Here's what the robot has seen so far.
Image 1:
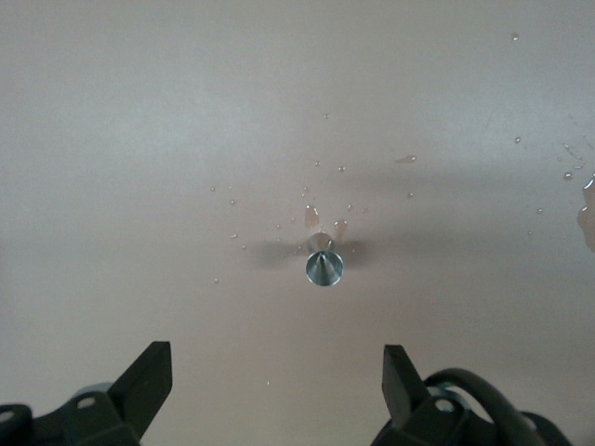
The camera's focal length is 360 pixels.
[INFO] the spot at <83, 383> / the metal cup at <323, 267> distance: 19.4 in
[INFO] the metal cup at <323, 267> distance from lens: 18.2 in
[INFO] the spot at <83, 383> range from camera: 24.6 in
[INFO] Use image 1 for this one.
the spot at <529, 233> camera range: 22.0 in
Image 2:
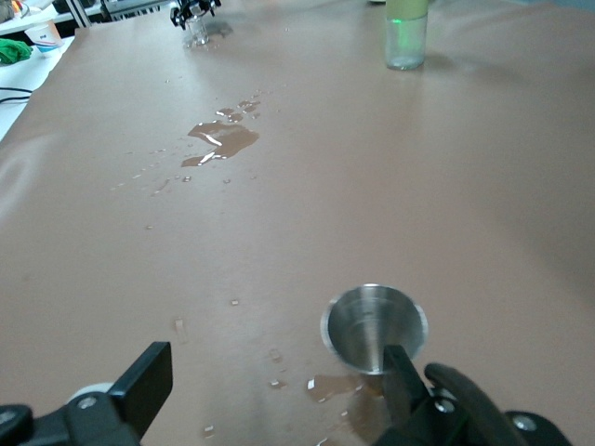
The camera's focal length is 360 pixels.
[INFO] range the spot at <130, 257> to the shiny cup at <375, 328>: 12.4 in
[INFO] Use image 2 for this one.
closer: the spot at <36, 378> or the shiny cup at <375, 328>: the shiny cup at <375, 328>
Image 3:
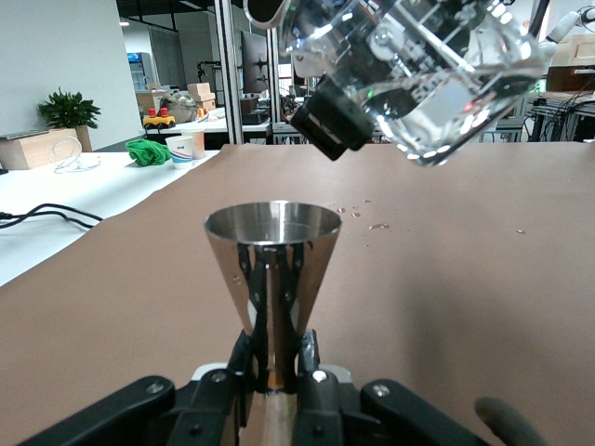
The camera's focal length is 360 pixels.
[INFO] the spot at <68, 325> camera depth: 14.3 in
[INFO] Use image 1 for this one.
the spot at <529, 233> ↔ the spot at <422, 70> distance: 11.9 in
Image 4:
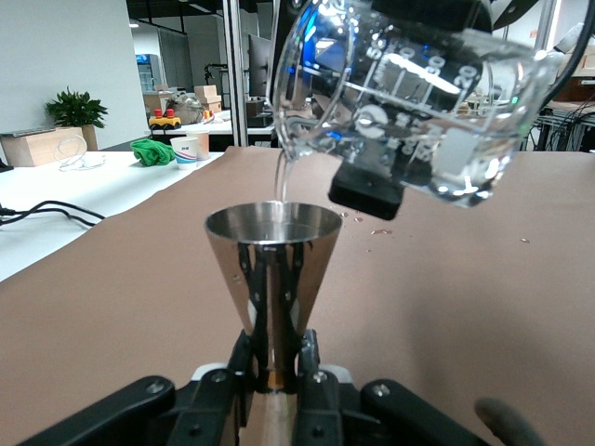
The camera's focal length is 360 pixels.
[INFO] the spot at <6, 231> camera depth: 24.2 in
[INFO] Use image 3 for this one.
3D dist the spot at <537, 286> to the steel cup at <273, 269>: 15.9 in
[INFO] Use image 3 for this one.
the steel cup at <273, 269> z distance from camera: 4.1 in
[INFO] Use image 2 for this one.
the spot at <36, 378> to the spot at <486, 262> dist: 16.2 in
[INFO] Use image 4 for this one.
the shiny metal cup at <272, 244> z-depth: 4.0 in
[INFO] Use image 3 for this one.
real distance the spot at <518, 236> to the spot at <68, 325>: 22.8 in
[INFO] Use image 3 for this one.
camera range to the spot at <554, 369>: 11.3 in
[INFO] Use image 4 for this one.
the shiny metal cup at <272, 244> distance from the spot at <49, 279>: 18.2 in
